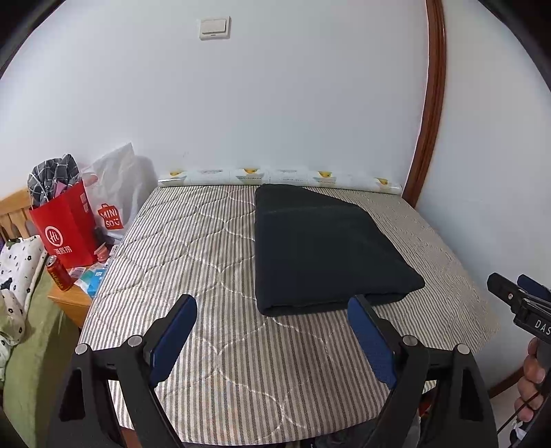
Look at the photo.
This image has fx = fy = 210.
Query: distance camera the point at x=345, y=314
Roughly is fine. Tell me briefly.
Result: Roughly 310 millimeters.
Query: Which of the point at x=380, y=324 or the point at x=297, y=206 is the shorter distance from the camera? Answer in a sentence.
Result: The point at x=380, y=324 is closest.
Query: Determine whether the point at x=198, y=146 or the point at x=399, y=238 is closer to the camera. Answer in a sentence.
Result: The nearer one is the point at x=399, y=238.
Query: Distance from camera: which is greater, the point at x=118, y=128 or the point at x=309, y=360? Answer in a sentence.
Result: The point at x=118, y=128 is further.
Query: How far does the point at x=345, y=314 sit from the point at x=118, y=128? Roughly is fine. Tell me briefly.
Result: Approximately 815 millimeters.
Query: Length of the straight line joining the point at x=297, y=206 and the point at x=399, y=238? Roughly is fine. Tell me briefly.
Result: Roughly 295 millimeters.
